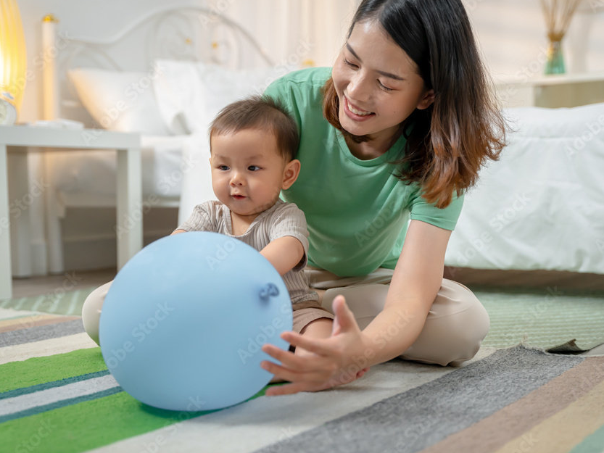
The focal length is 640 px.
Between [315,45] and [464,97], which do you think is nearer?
[464,97]

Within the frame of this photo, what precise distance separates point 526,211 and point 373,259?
0.73m

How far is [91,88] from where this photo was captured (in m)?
2.57

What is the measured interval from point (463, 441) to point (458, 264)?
1198 mm

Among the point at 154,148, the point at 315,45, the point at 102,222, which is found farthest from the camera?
the point at 315,45

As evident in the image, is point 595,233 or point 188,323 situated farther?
point 595,233

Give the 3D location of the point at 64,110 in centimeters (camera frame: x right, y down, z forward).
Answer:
(-98, -48, 265)

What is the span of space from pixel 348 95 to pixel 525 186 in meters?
0.99

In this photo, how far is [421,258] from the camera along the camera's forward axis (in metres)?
1.02

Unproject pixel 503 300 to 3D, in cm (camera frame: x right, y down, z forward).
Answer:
(59, 21, 184)

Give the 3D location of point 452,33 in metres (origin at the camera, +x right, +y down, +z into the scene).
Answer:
(0.24, -0.30, 1.00)

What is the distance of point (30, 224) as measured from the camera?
8.25 feet

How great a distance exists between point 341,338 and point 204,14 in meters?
2.80

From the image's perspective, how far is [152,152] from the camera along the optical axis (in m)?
2.40

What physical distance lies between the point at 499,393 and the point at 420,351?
0.18 metres

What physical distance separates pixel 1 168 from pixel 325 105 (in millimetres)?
1135

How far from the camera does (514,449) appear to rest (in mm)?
752

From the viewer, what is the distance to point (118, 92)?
2.59 metres

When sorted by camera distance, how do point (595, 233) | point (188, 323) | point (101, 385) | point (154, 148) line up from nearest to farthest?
point (188, 323) < point (101, 385) < point (595, 233) < point (154, 148)

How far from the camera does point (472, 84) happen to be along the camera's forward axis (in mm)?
1042

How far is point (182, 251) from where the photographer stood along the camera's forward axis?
0.81 m

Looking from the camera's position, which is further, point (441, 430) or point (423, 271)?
point (423, 271)

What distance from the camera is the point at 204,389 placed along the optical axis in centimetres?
80
